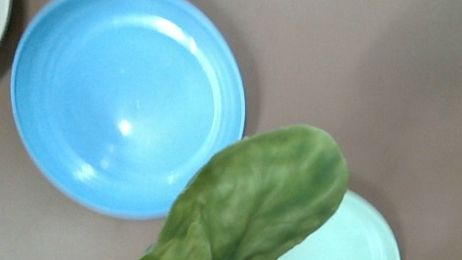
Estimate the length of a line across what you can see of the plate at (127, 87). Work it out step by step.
Physical span ~ 20.2 cm
Opposite edges: (43, 173), (201, 12)
Span in the image = sqrt((201 - 43)**2 + (173 - 12)**2) = 226 px
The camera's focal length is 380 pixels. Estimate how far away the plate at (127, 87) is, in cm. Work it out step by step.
Depth = focal length * physical span / span in the image = 380 * 20.2 / 226 = 34.0 cm
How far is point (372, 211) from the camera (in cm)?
35.1
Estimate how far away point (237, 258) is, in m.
0.146
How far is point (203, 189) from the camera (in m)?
0.143
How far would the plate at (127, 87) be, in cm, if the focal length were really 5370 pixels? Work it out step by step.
Depth = focal length * physical span / span in the image = 5370 * 20.2 / 226 = 480.0 cm
